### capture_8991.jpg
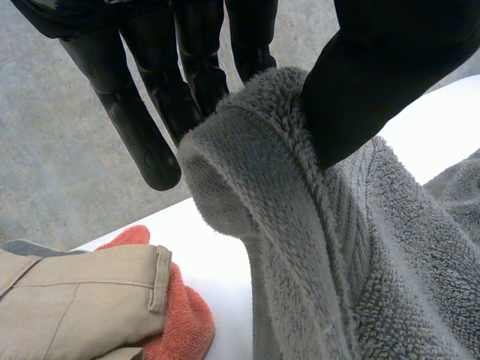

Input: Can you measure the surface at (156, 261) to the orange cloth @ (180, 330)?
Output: 61 millimetres
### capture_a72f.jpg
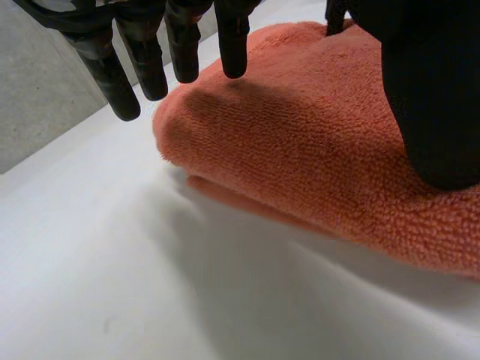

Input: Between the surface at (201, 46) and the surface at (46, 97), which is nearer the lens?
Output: the surface at (46, 97)
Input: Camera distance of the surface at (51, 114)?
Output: 551 millimetres
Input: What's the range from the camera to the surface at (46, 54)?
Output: 522 millimetres
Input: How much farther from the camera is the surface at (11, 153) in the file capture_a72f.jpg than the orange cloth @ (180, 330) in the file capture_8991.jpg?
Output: 291 millimetres
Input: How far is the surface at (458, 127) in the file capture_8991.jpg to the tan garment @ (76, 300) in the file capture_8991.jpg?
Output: 602 millimetres
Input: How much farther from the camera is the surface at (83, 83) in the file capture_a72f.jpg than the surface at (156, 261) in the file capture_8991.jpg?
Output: 306 millimetres
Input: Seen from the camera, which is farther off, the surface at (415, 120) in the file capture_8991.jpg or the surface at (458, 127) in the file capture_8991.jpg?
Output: the surface at (415, 120) in the file capture_8991.jpg
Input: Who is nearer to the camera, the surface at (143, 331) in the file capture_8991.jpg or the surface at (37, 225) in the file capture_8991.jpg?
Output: the surface at (143, 331) in the file capture_8991.jpg
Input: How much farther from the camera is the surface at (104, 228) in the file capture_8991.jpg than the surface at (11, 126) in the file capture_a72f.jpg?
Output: 111 millimetres
